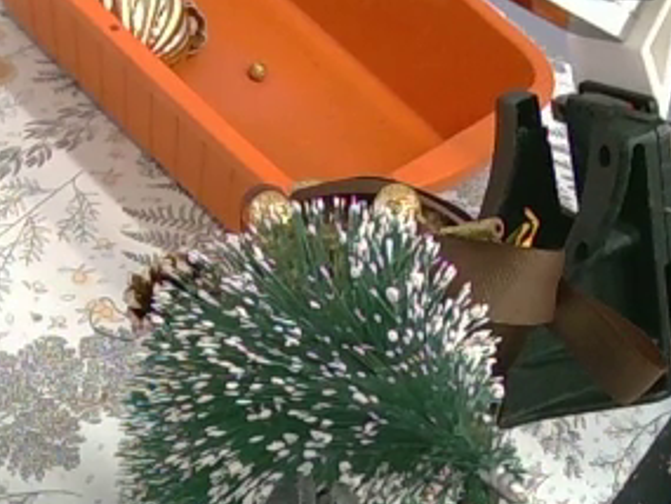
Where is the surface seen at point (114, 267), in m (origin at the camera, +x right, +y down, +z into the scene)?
(-0.144, 0.011, 0.598)

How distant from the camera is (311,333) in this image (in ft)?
0.548

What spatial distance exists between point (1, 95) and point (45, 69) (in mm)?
44

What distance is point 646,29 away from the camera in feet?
1.046

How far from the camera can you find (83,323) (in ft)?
1.847

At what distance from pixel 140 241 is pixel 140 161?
7.3 cm

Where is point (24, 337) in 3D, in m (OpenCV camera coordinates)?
(-0.186, 0.052, 0.544)

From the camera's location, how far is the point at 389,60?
0.775m

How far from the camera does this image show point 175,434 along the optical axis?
175 mm

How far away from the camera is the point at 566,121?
359 millimetres

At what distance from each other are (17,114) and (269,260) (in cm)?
52.6

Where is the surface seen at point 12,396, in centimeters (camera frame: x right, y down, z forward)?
(-18.5, 8.3, 51.8)

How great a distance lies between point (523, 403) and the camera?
1.088 feet

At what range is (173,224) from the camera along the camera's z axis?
634 millimetres

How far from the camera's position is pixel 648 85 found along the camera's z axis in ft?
1.066

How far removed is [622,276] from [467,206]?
1.376 feet

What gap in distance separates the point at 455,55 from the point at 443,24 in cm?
2.5
